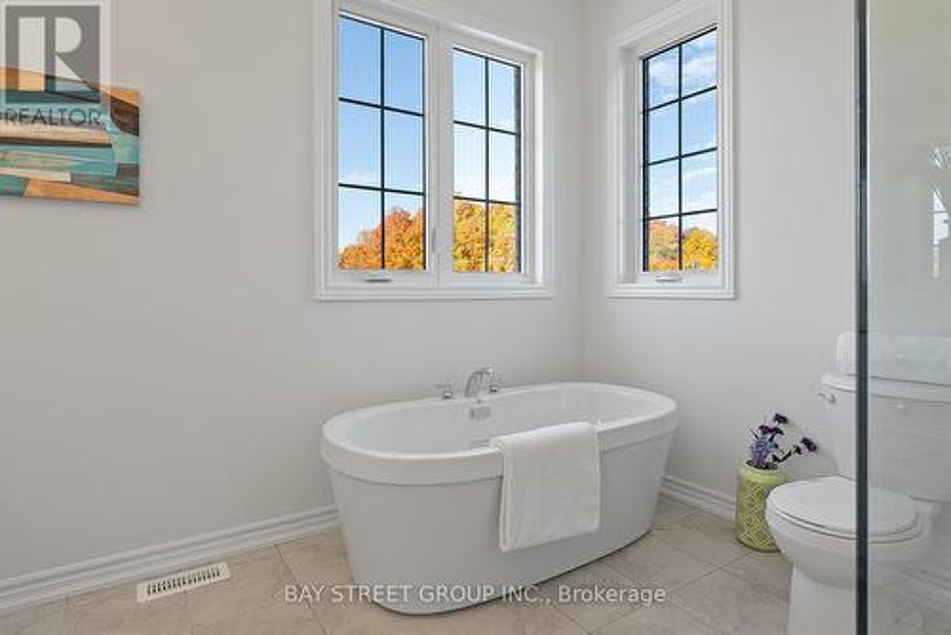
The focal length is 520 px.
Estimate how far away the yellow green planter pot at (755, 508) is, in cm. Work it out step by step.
Endpoints: (762, 469), (753, 549)
Actual size ≈ 33.4 cm
Size in pixels = √((762 − 753)² + (549 − 469)²) = 81 px
Distance from the camera = focal length × actual size ÷ size in pixels = 520 × 33.4 ÷ 81 = 214.4 cm
